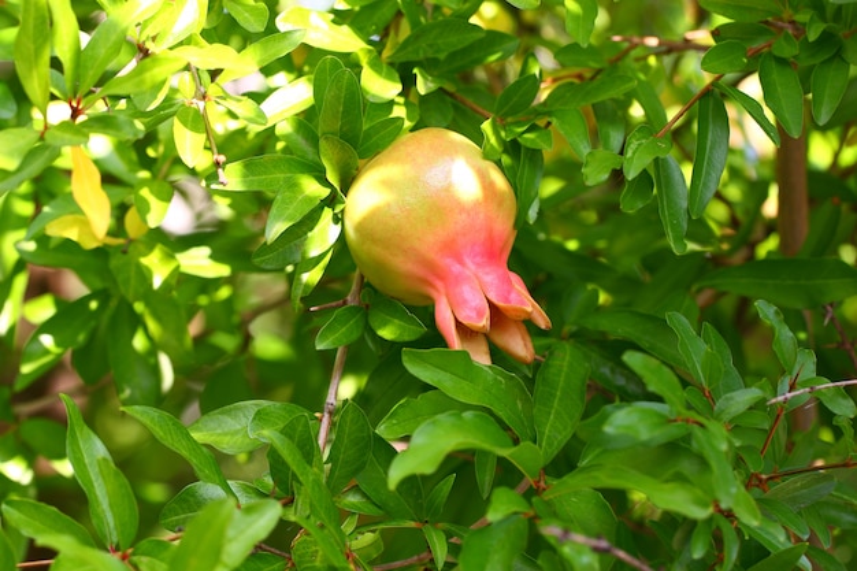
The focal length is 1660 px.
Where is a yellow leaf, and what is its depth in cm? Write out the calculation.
Position in the image: (89, 192)
Edge pixels: (75, 147), (103, 238)
Apparent size = sqrt((103 - 75)^2 + (238 - 147)^2) = 95 px
Real size: about 4.0 cm
Distance = focal length * real size / apparent size = 1660 * 4.0 / 95 = 69.9 cm
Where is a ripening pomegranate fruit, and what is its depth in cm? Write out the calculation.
Position in the image: (442, 241)
Edge pixels: (388, 148), (525, 362)
Apparent size = sqrt((525 - 388)^2 + (362 - 148)^2) = 254 px
Real size: about 9.8 cm
Distance = focal length * real size / apparent size = 1660 * 9.8 / 254 = 64.0 cm
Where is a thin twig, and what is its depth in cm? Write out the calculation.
Position in the image: (337, 370)
Edge pixels: (322, 452), (359, 271)
Apparent size = sqrt((359 - 322)^2 + (452 - 271)^2) = 185 px
Real size: about 7.4 cm
Distance = focal length * real size / apparent size = 1660 * 7.4 / 185 = 66.4 cm
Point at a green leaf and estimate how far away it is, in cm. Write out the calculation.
Position in the image: (638, 482)
Edge pixels: (560, 478), (711, 501)
Apparent size = sqrt((711 - 560)^2 + (501 - 478)^2) = 153 px
Real size: about 5.0 cm
Distance = focal length * real size / apparent size = 1660 * 5.0 / 153 = 54.2 cm
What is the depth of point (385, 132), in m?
0.672
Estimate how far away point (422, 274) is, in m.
0.644
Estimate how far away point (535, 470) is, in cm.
58.6
